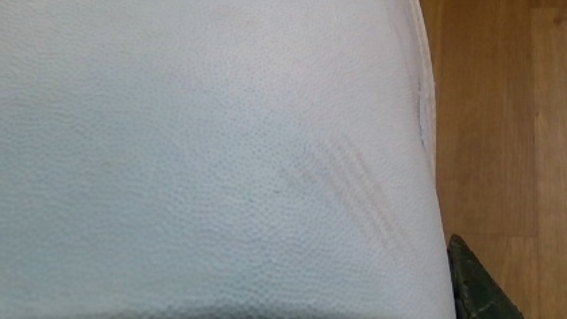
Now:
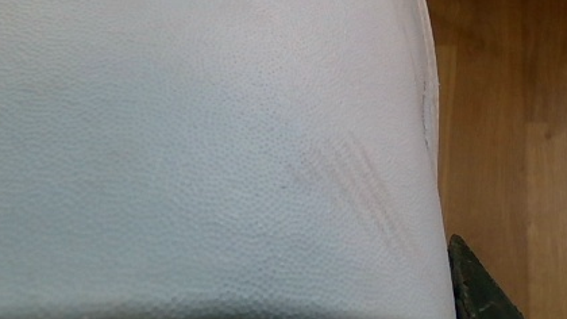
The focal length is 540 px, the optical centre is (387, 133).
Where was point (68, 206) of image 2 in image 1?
moved
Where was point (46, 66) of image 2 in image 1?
moved
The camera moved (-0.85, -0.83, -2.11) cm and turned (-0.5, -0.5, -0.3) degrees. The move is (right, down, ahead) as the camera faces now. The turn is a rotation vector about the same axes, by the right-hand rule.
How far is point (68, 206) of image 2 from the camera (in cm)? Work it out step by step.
Match in image 1: it moved, so can't triangulate
Depth ≈ 5.6 cm
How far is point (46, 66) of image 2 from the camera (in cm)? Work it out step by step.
Match in image 1: it moved, so can't triangulate
Depth ≈ 6.2 cm
